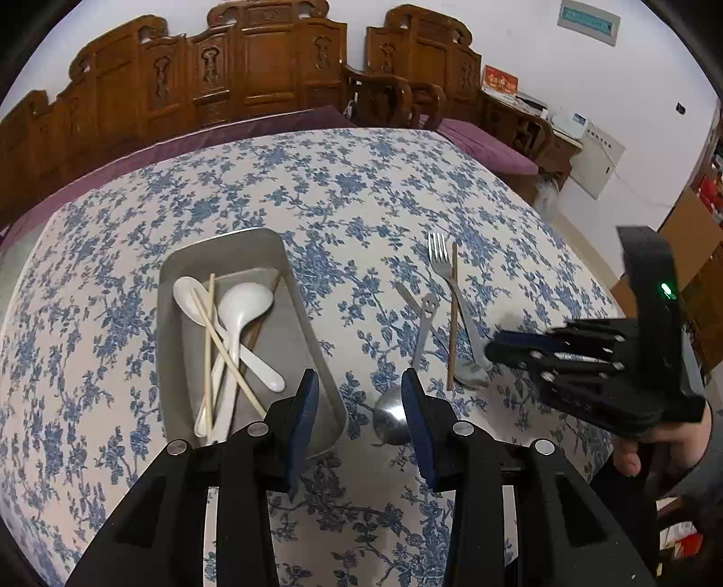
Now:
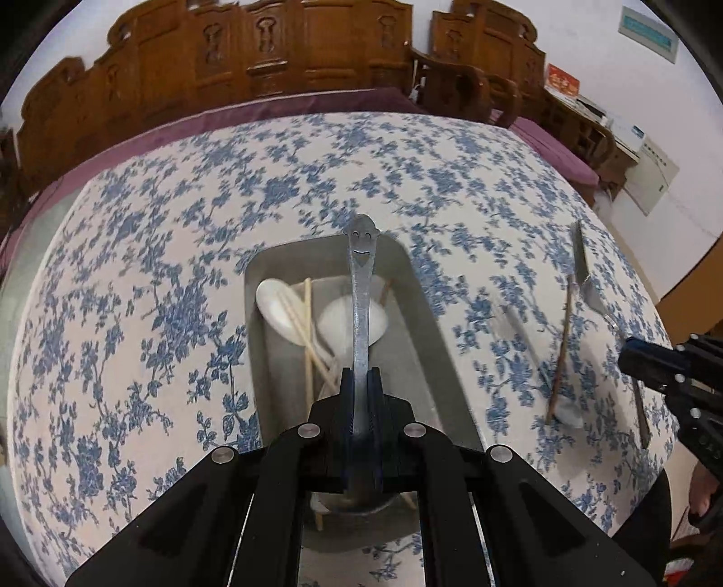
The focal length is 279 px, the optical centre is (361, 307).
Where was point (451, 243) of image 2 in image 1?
[345, 234]
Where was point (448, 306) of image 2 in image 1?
[335, 286]
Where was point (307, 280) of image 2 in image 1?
[212, 275]
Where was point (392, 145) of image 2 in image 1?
[307, 158]
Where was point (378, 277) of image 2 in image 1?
[274, 268]
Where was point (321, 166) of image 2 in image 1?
[241, 185]
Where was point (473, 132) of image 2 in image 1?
[392, 138]
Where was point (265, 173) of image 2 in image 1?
[194, 196]
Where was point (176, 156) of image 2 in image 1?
[126, 187]
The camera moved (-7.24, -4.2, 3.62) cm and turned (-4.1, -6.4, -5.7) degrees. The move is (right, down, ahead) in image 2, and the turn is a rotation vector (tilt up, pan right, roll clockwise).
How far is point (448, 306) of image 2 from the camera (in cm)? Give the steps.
Match in image 1: (335, 286)
Lens distortion: small
Corrected for the turn = (335, 286) rotated by (4.1, 6.4, 5.7) degrees = (369, 265)
Shift in x = 369 - 448 = -79 px
Pixels from centre = 369 - 361 = 8 px
Depth = (focal length * move right - pixels from centre * move ahead) / shift = (279 * (-7.24) - 8 * 3.62) / (-79) = (-2019.96 - 28.96) / (-79) = -2048.92 / (-79) = 25.9 cm
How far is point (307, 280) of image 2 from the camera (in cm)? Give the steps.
Match in image 1: (212, 275)
Lens distortion: too large to triangulate
Depth ≈ 22.6 cm
